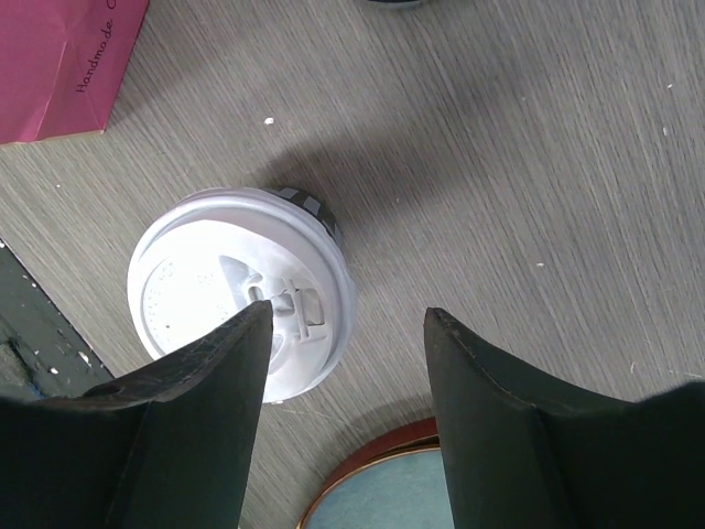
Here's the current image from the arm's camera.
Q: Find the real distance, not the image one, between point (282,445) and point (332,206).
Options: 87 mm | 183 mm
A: 183 mm
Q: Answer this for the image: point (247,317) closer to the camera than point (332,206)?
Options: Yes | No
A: Yes
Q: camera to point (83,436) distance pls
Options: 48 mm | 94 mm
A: 48 mm
